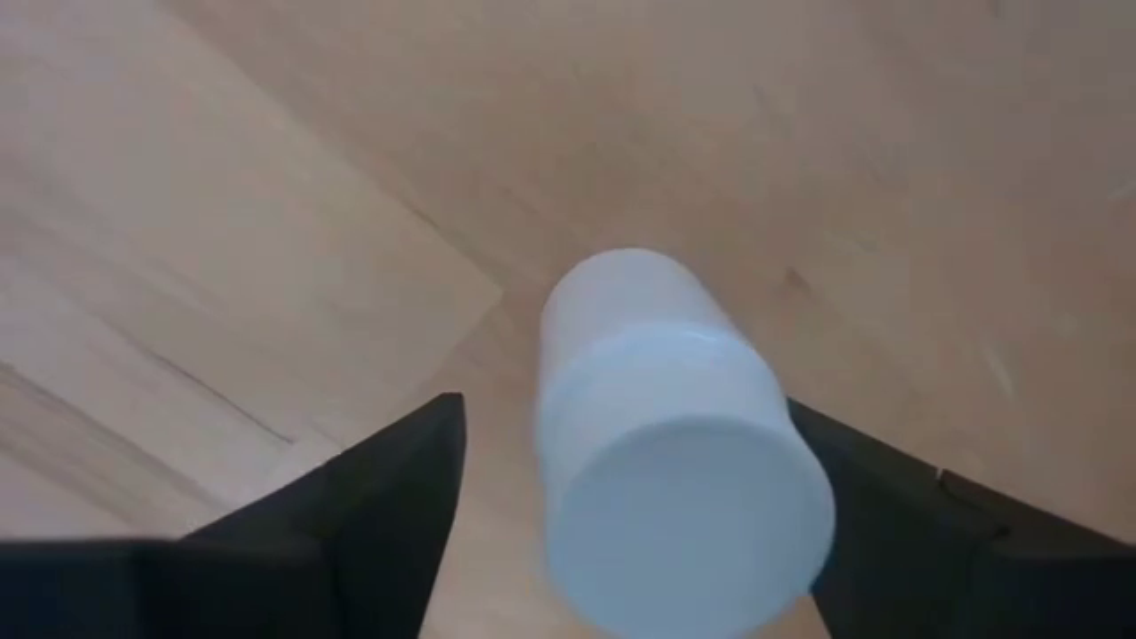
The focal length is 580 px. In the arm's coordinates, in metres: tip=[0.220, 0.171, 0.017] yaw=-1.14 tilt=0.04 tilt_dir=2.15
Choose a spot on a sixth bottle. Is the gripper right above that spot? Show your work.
Sixth bottle: at (675, 464)
Where the gripper would land: (621, 414)
Offset right in the picture ≈ 0.005 m
Offset up in the picture ≈ 0.015 m, after correcting for the viewing angle (in raw pixels, the point is below the landing spot)
Picture right, in the arm's axes = (cos(yaw), sin(yaw)) = (cos(-1.14), sin(-1.14)) = (0.418, -0.909)
Picture up, in the arm's axes = (-sin(yaw), cos(yaw)) = (0.909, 0.418)
Move = offset right × picture right + offset up × picture up = 0.005 × (0.418, -0.909) + 0.015 × (0.909, 0.418) = (0.016, 0.002) m
Goal = tip + move = (0.220, 0.171) + (0.016, 0.002) = (0.236, 0.173) m
Distance to move = √(0.016² + 0.002²) = 0.016 m
Lined up (within 0.02 m)? 0.016 < 0.02, so yes
